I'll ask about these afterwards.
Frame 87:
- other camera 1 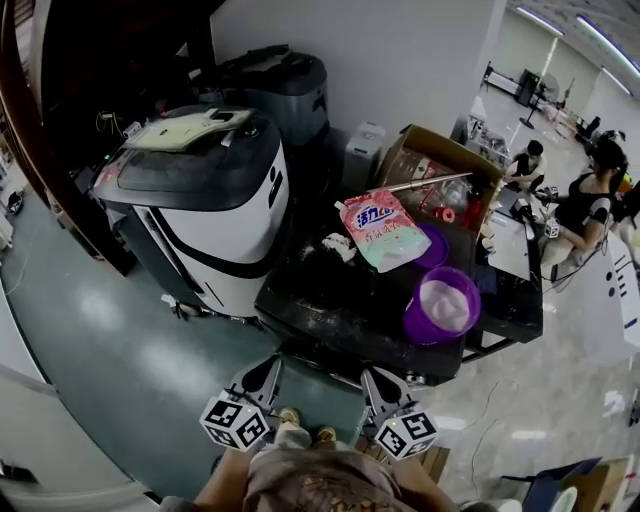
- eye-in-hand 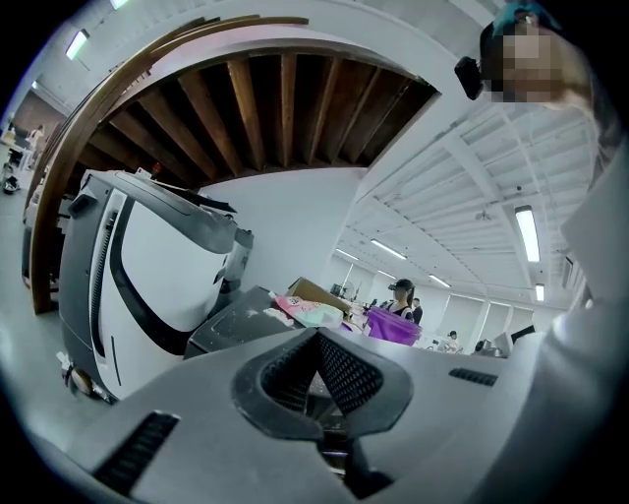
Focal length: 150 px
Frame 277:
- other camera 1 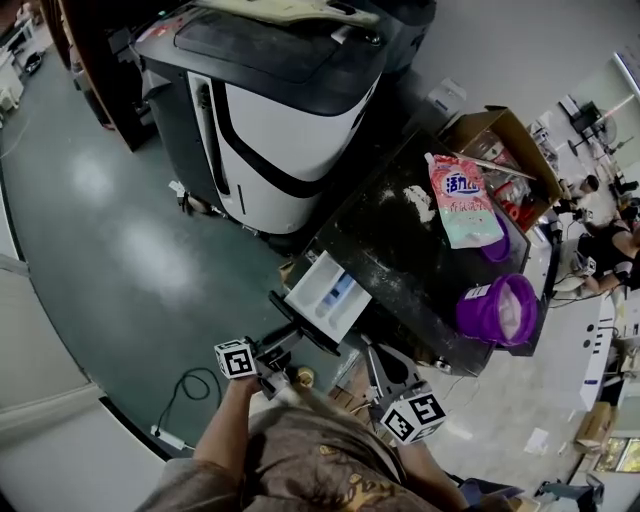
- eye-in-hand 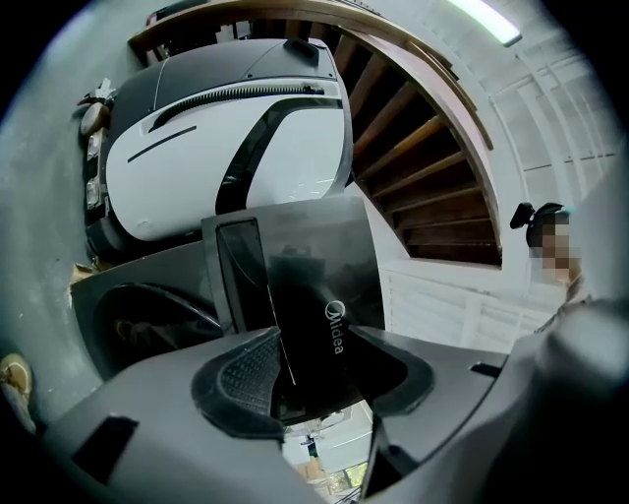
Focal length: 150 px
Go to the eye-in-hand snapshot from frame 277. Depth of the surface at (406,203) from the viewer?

4.5 ft

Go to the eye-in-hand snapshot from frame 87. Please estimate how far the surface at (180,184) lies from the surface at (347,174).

6.5 ft

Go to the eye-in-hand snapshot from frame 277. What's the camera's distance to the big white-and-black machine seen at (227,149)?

1.0 ft

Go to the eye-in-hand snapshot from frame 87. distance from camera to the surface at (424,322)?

14.0 ft

